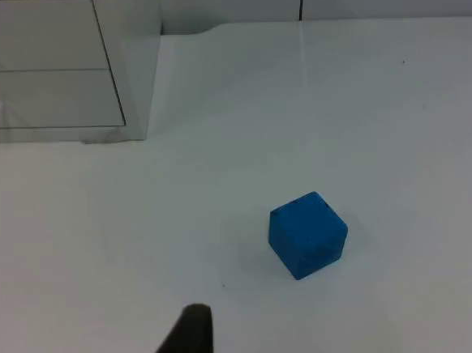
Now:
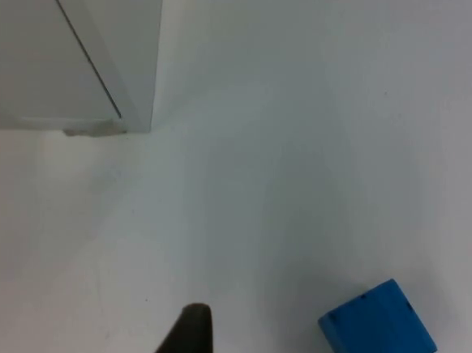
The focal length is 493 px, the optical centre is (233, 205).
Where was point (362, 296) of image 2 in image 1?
[294, 202]
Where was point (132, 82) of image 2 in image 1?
[134, 95]
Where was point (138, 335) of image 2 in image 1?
[133, 260]
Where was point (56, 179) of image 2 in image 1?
[74, 171]
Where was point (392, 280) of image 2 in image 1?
[314, 192]
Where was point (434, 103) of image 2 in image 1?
[342, 117]
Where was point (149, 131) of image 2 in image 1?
[144, 140]
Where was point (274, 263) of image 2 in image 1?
[235, 211]
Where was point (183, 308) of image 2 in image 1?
[168, 240]
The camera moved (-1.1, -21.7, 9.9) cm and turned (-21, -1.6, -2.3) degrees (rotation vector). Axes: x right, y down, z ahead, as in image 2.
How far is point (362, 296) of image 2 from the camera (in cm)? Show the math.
Same point in image 1: (294, 202)
Lens distortion: small
Without the rotation = (294, 202) rotated by (21, 1.6, 2.3) degrees = (317, 15)
Disparity in y = 15 - 296 = -281 px
Pixels from centre = 15 - 205 = -190 px
Depth = (focal length * move down - pixels from centre * move ahead) / disparity = (493 * (-21.7) - (-190) * 9.9) / (-281) = (-10698.1 - (-1881)) / (-281) = -8817.1 / (-281) = 31.4 cm
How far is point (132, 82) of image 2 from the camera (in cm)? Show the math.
Same point in image 1: (134, 95)
Lens distortion: small
Without the rotation = (134, 95) rotated by (21, 1.6, 2.3) degrees = (142, -126)
Disparity in y = -126 - 82 = -208 px
Pixels from centre = -126 - 205 = -331 px
Depth = (focal length * move down - pixels from centre * move ahead) / disparity = (493 * (-21.7) - (-331) * 9.9) / (-208) = (-10698.1 - (-3276.9)) / (-208) = -7421.2 / (-208) = 35.7 cm
